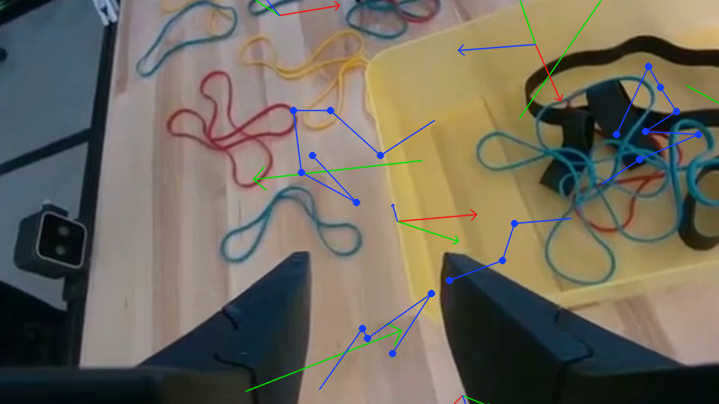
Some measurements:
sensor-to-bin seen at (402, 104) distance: 13.6 inches
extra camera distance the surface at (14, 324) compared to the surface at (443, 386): 19.5 inches
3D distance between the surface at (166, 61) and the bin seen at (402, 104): 11.3 inches
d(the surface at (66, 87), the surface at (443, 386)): 86.6 inches
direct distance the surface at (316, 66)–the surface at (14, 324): 29.6 inches
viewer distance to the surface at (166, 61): 19.0 inches
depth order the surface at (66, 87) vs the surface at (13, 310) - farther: The surface at (66, 87)
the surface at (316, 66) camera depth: 16.3 inches
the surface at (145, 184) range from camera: 16.4 inches
